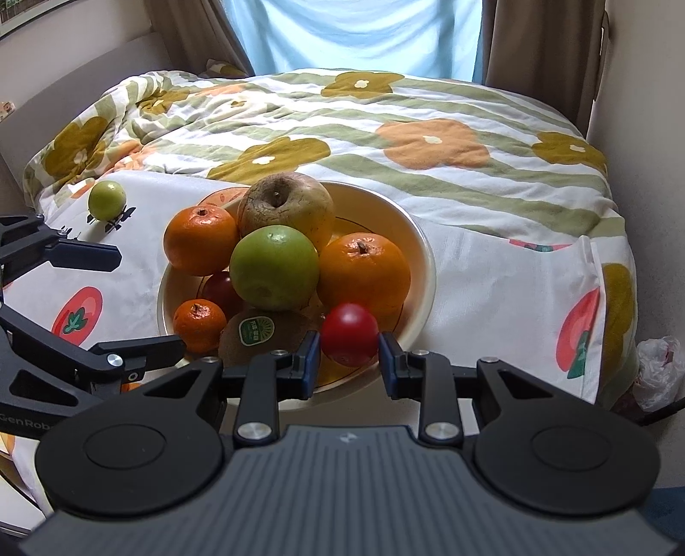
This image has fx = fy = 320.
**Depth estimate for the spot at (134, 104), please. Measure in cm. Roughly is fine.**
95 centimeters, roughly.

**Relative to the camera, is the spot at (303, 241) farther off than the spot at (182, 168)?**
No

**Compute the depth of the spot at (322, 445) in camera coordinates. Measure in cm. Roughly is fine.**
Depth: 5 centimeters.

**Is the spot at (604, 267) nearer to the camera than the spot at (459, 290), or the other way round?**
the spot at (459, 290)

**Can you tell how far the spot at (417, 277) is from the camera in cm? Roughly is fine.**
Its depth is about 21 centimeters.

